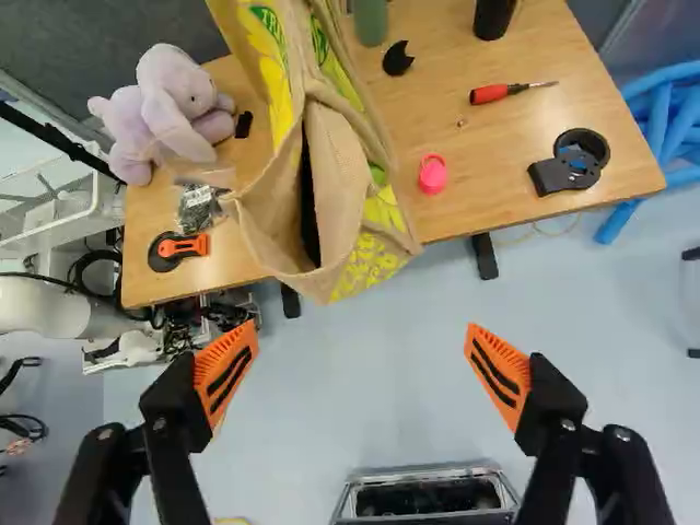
> I'd like to know the distance between the point at x=345, y=351 and the purple plush toy near x=165, y=109.
about 97.4 cm
> need distance the point at x=474, y=82 to the point at x=326, y=429
about 123.8 cm
> In this picture, how far from the camera is the point at x=345, y=351?
about 114.0 cm
> For this image, determine the depth of the purple plush toy near x=165, y=109.
about 46.7 cm
> distance from camera to the point at x=399, y=380?
about 108.1 cm
> Is the point at x=474, y=82 farther from the camera than the point at x=326, y=429? Return a boolean.
false
> Which is nearer to the camera, would you say: the point at x=91, y=183 or the point at x=497, y=195?
the point at x=497, y=195
